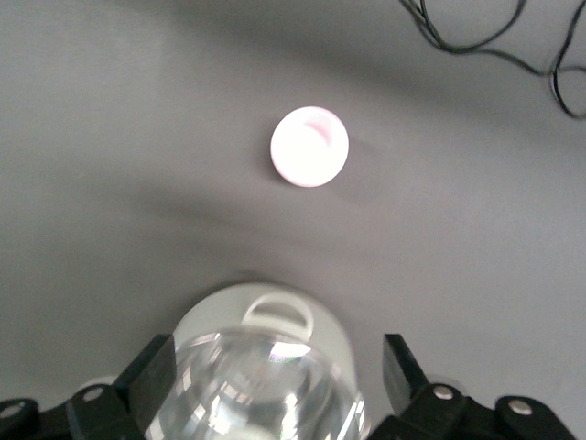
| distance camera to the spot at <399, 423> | 8.6 cm |
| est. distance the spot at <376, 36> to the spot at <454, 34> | 9.0 cm |
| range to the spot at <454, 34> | 40.8 cm |
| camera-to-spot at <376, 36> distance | 41.0 cm |
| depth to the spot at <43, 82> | 42.5 cm |
